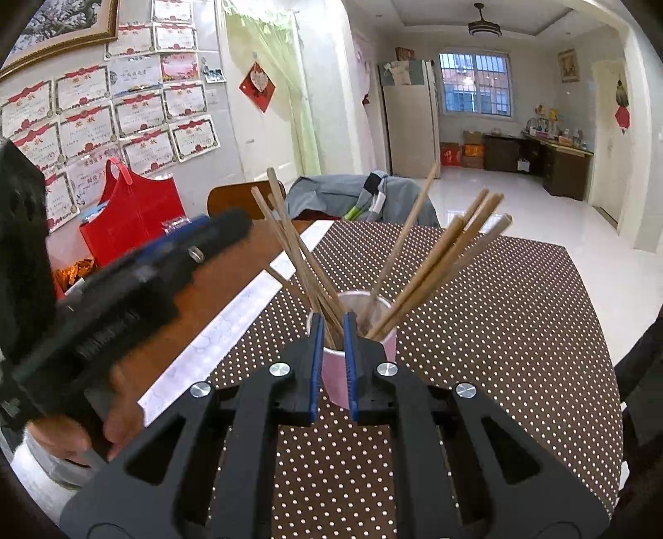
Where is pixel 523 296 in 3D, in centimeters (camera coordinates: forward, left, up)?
(33.5, -31.6, -6.8)

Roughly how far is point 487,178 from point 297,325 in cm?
388.3

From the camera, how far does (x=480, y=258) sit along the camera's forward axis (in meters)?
0.438

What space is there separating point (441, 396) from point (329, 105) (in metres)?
2.325

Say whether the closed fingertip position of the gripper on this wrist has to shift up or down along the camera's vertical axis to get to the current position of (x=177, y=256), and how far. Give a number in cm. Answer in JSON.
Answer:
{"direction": "up", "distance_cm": 3.6}

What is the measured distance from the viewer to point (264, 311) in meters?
0.404

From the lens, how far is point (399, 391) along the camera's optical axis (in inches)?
2.70

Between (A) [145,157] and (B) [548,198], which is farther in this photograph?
(B) [548,198]

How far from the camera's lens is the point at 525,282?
0.357 metres

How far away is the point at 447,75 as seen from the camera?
3.219m

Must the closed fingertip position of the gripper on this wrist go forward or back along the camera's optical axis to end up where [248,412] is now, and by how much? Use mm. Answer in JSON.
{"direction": "back", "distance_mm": 71}

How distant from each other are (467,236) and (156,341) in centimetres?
48.0

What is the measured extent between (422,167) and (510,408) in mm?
3603

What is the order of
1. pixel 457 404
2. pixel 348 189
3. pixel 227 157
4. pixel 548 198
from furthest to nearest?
pixel 548 198 > pixel 227 157 > pixel 348 189 > pixel 457 404

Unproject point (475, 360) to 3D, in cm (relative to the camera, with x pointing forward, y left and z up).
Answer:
(26.5, -17.8, -13.1)

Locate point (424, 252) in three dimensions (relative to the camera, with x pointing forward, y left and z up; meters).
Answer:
(0.482, -0.181, 0.006)

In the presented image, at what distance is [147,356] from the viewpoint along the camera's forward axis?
0.327 metres

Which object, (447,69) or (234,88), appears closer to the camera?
(234,88)

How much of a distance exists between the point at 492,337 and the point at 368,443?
0.214 metres

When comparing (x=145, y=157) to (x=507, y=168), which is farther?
(x=507, y=168)

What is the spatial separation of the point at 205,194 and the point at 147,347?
102.4 cm

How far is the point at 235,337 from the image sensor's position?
14.11 inches

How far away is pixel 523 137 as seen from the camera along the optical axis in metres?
3.031

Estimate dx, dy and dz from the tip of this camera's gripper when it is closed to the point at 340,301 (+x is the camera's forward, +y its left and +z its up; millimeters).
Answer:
(107, -6, -6)

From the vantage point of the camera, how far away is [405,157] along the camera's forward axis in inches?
132.13

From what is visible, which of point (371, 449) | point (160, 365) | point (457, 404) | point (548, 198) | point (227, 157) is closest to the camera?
point (457, 404)

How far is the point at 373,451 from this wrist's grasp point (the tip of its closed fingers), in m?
0.176
